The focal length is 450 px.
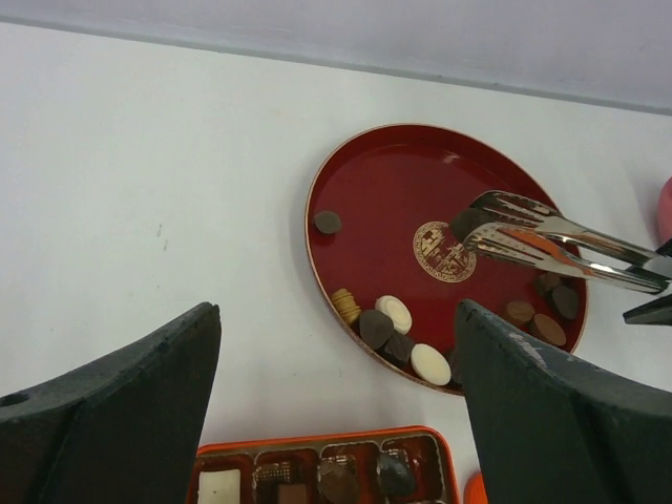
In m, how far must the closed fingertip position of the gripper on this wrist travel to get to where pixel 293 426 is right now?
0.234

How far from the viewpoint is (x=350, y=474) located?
0.312 meters

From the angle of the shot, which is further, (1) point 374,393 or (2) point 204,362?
(1) point 374,393

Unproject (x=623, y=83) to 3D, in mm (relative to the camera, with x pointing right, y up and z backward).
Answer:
(442, 259, -686)

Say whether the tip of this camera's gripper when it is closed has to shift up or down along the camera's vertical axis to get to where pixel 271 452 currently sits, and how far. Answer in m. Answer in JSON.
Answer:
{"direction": "down", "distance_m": 0.111}

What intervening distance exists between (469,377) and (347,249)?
0.305 metres

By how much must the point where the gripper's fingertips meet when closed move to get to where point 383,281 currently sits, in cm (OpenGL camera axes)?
(4.5, -0.9, -27.6)

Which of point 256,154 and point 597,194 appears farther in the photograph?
point 597,194

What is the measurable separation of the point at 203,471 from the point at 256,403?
64mm

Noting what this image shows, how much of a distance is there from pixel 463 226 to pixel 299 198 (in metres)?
0.193

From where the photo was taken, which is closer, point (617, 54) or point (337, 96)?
point (337, 96)

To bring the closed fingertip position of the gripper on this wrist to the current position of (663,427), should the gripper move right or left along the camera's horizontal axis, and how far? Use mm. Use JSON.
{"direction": "right", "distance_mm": 39}

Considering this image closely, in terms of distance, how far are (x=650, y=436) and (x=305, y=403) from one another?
1.073 feet

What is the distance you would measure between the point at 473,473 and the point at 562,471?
0.333 metres

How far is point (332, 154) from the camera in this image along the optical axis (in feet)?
1.469

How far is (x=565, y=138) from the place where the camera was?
2.017ft

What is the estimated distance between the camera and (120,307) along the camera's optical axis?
359mm

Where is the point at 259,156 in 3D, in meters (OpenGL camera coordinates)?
(-0.078, 0.097, -0.465)

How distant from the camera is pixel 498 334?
4.30 inches

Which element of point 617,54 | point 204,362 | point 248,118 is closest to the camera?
point 204,362

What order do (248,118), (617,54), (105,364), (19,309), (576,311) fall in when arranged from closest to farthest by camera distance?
(105,364), (19,309), (576,311), (248,118), (617,54)

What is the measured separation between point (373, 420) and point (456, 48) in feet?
1.585

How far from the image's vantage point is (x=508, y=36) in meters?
0.588

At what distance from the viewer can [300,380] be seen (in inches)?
14.47

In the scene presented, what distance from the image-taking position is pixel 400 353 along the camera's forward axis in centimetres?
38.1

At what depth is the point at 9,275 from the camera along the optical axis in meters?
0.349

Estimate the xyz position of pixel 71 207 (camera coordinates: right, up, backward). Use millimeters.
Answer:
(-226, 38, -388)
